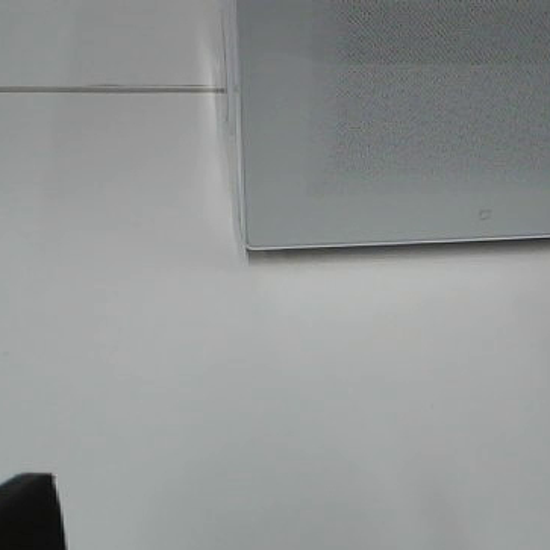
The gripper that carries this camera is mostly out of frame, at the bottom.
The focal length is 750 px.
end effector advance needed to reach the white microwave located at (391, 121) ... 14.2 inches
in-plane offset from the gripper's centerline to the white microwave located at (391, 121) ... Right 0.7 inches, then up 1.2 inches
